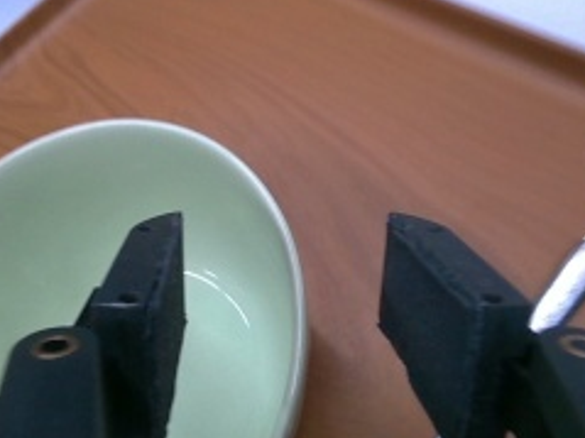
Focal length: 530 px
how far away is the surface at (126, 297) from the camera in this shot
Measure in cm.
7.2 cm, roughly.
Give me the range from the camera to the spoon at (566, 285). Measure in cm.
About 16.2 cm from the camera.
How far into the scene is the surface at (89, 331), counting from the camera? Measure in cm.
6.8 cm or so.
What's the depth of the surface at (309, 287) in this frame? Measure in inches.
7.0 in, roughly.
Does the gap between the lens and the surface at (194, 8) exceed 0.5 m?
nope
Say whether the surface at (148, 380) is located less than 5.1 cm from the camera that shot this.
nope
